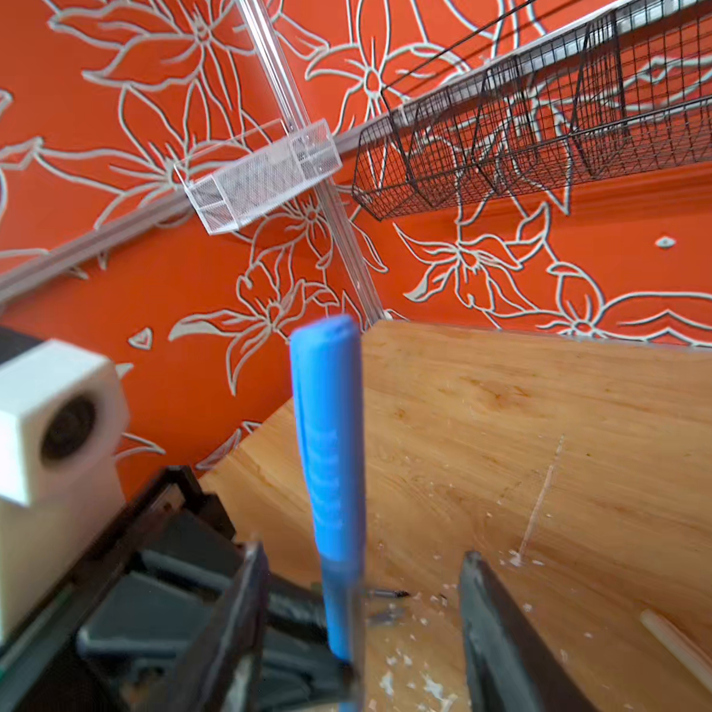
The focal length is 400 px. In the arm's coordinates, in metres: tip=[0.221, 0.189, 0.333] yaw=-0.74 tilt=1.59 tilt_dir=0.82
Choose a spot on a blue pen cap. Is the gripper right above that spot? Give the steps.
Blue pen cap: pixel (327, 342)
Where the gripper would land: (359, 572)
Gap right in the image ≈ 0.016 m, after correcting for the viewing angle (in raw pixels, the point is left of the landing spot)
Gap up in the image ≈ 0.002 m
Image right, in the arm's axes = (cos(yaw), sin(yaw)) = (cos(-0.74), sin(-0.74)) = (0.738, -0.674)
Image up, in the arm's axes = (-sin(yaw), cos(yaw)) = (0.674, 0.738)
Move = gap right * image right + gap up * image up = 0.016 * (0.738, -0.674) + 0.002 * (0.674, 0.738) = (0.013, -0.009) m
Target = tip + move = (0.221, 0.189) + (0.013, -0.009) = (0.234, 0.180) m
Distance to move = sqrt(0.013^2 + (-0.009)^2) = 0.016 m
Lined up (within 0.02 m)? 0.016 < 0.02, so yes
